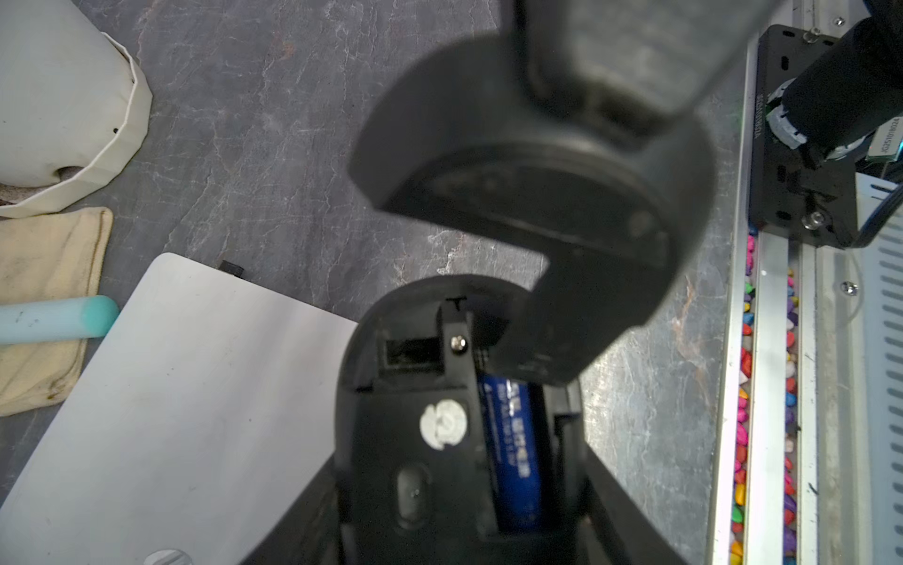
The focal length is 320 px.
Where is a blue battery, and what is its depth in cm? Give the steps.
Location: (506, 413)
Edge pixels: (488, 455), (536, 448)
Apparent span = √((536 - 488)² + (455 - 448)²) = 49 px
True span ≈ 1.1 cm
Depth = focal length · true span / apparent span = 320 · 1.1 / 49 = 7.2 cm
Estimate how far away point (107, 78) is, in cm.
23.8
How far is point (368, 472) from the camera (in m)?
0.07
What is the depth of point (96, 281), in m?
0.23
